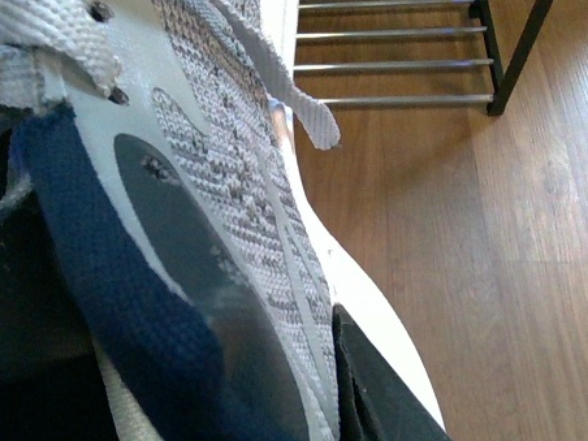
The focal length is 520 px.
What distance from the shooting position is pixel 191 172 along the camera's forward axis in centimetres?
7.1

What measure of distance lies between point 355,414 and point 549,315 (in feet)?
1.989

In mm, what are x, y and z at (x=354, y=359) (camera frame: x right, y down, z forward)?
(9, 21, 78)

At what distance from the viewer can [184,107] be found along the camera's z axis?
0.244ft

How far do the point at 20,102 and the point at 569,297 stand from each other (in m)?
0.657

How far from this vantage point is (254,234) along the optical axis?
77mm

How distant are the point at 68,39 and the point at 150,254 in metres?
0.027

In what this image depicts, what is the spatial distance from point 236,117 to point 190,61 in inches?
0.45

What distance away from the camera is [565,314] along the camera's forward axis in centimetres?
60.3

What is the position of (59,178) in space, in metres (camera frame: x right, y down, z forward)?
(-0.027, -0.005, 0.059)

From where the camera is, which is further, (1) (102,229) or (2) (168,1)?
(2) (168,1)

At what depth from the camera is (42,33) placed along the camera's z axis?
59 mm

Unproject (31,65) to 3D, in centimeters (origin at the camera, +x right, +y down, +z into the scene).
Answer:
(-3.1, -1.8, 5.9)

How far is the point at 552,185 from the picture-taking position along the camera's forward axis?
65.5 cm

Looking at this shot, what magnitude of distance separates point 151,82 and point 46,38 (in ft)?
0.050

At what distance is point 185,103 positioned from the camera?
7.5 cm

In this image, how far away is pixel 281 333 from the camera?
7.5cm

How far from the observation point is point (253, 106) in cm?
9.4

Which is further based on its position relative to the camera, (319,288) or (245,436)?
(319,288)

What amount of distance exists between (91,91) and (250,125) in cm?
3.2
